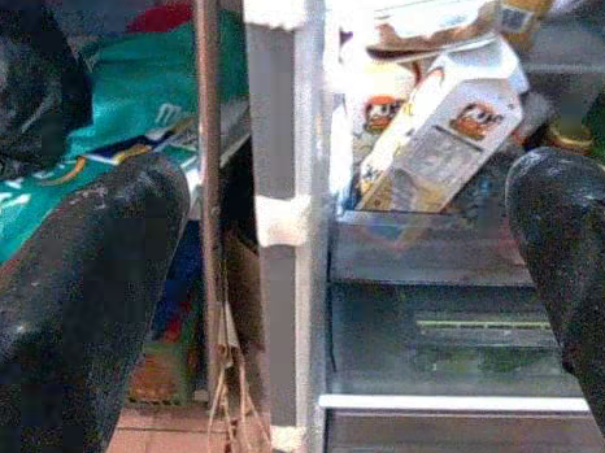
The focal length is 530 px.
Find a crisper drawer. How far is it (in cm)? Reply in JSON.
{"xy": [405, 340], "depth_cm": 52.0}
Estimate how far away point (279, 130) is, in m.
0.281
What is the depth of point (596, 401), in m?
0.072
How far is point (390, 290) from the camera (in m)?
0.561
